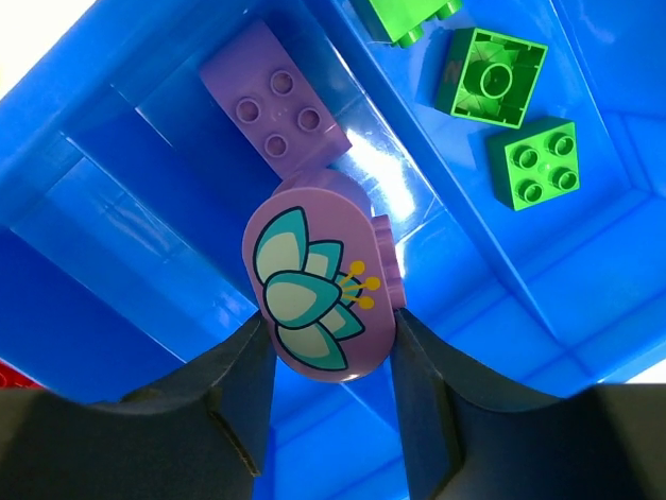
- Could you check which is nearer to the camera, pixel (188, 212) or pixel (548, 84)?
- Pixel (188, 212)
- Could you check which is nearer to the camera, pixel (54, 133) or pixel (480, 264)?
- Pixel (54, 133)
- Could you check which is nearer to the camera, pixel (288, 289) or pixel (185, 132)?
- Pixel (288, 289)
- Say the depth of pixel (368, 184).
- 19.5 cm
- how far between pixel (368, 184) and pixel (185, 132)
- 8.3 cm
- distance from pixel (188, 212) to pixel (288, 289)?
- 5.5 cm
